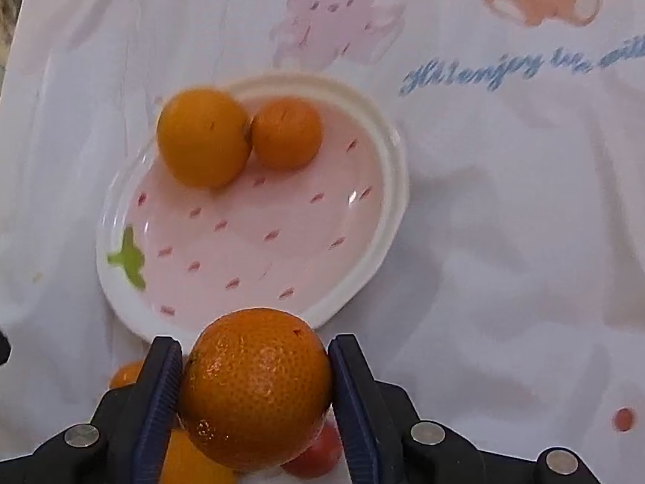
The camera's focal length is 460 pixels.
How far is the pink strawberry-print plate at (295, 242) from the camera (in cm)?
26.4
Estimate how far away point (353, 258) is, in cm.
23.5
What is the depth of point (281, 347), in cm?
10.8
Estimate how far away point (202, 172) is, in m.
0.277
